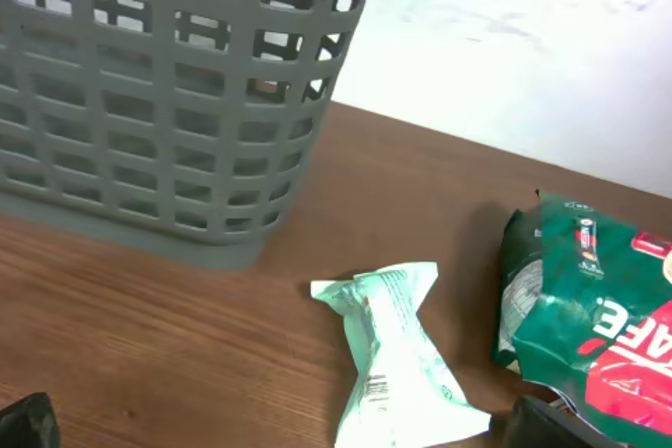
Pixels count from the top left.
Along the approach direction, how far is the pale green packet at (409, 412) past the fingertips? 0.107 m
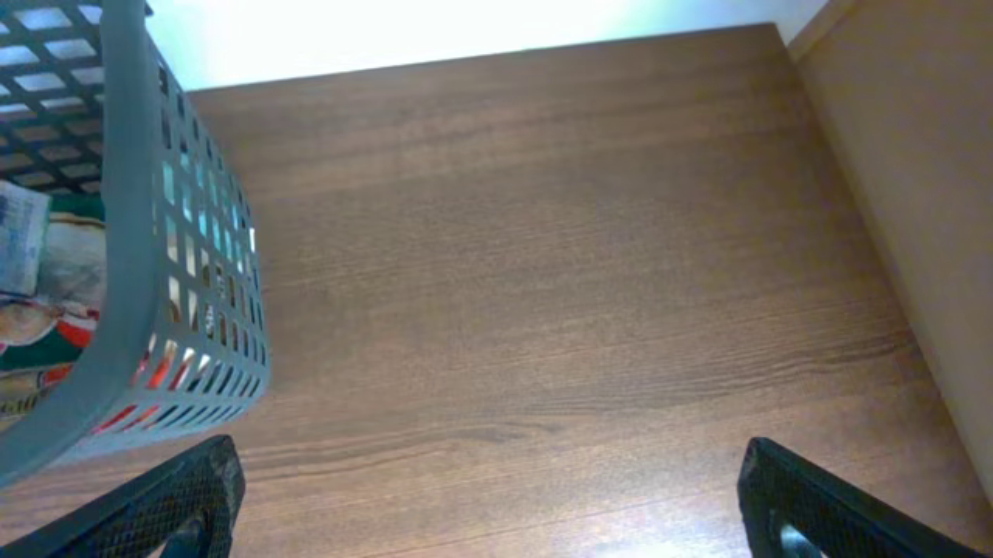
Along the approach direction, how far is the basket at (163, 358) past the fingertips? 0.131 m
